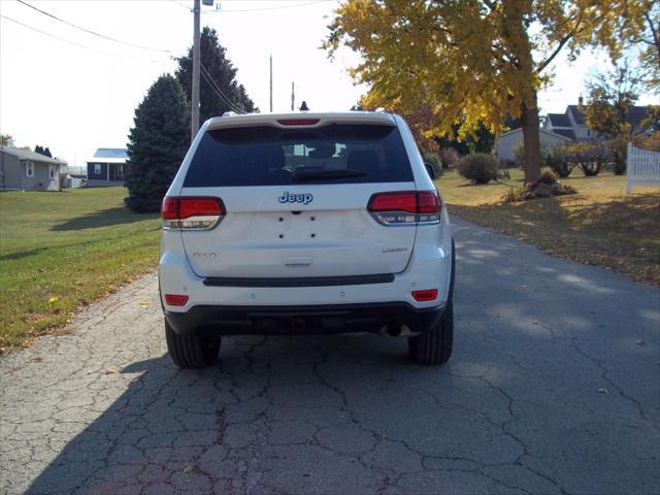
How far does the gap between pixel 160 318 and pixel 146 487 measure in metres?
3.93

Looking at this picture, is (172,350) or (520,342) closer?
(172,350)

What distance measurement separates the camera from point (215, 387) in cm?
490

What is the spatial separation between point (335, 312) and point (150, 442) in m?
1.36

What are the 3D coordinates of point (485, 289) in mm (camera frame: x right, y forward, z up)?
(1950, 8414, -525)

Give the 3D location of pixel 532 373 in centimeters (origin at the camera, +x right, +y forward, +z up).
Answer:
(156, 516, -97)

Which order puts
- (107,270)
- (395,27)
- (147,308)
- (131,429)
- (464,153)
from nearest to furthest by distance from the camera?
(131,429) → (147,308) → (107,270) → (395,27) → (464,153)

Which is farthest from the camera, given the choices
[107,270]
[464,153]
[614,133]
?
[464,153]

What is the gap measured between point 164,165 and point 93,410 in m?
34.7

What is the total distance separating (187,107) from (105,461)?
37.5m

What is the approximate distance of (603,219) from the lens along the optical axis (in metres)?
17.0

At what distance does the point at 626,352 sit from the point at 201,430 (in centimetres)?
374

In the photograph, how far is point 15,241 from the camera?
76.7 feet

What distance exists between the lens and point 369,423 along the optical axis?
13.7 feet

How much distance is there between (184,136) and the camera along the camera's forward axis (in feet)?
126

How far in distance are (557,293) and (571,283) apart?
781 mm

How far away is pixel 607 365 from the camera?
539cm

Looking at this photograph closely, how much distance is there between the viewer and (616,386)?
493cm

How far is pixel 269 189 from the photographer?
14.2 feet

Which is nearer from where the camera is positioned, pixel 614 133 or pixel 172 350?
pixel 172 350

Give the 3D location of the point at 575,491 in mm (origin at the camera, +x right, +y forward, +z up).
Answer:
(1235, 3363, -1225)

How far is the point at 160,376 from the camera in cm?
518

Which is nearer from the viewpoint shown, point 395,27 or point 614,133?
point 395,27
